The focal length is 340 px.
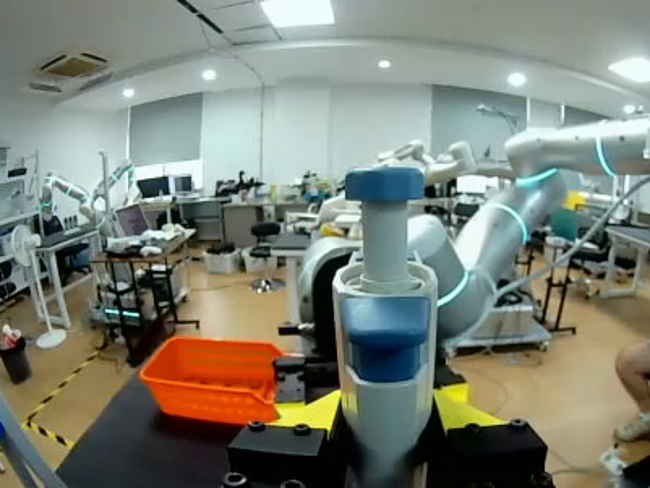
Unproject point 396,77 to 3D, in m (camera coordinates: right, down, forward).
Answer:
(0.978, -2.525, 4.666)

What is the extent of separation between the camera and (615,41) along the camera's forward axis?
6.521 ft

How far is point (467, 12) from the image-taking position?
2411 mm

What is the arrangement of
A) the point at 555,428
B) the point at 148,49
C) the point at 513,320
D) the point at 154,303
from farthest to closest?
the point at 148,49 → the point at 154,303 → the point at 513,320 → the point at 555,428

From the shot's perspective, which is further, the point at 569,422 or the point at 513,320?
the point at 513,320

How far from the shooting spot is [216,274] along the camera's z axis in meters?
3.79

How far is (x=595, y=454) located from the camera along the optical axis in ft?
3.20

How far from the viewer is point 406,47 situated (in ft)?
10.90

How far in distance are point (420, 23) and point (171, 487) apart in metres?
3.74

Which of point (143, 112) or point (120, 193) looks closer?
point (120, 193)

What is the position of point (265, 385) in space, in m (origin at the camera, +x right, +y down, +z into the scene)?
(-0.125, 0.272, 0.631)

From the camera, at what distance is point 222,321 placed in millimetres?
2648

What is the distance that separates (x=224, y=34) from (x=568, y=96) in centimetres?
495.4

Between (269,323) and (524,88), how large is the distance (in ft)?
15.97

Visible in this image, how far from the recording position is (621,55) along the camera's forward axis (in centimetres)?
222.1

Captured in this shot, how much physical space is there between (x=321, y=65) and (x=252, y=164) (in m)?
1.98

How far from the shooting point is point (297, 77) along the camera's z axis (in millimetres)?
4798

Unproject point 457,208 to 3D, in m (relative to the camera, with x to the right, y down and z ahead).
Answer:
(1.577, -0.442, 3.895)

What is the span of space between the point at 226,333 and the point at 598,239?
359.5cm

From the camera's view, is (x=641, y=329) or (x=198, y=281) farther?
(x=198, y=281)

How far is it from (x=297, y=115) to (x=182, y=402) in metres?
5.03

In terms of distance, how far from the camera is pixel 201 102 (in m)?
5.28

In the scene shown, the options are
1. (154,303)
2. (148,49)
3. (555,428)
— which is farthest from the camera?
(148,49)
